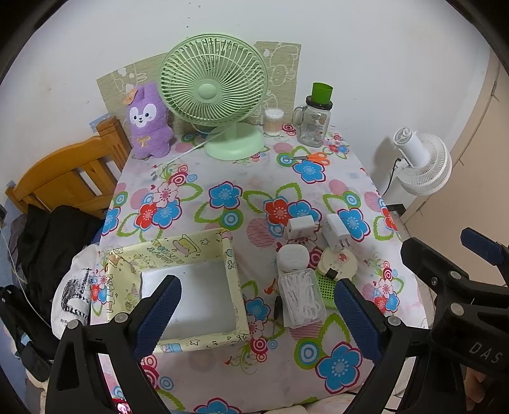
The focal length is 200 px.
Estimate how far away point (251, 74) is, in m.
0.270
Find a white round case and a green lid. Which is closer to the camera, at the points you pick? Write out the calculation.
White round case: at (293, 257), depth ≈ 30.9 cm
Green lid: at (322, 94), depth ≈ 38.6 cm
Compare the depths: 30.9 < 38.6
Answer: white round case
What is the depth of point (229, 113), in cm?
34.5
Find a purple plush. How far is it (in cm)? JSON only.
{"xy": [148, 123], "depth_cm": 41.7}
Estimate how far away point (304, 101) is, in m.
0.530
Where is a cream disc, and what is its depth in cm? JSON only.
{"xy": [339, 263], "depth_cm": 32.7}
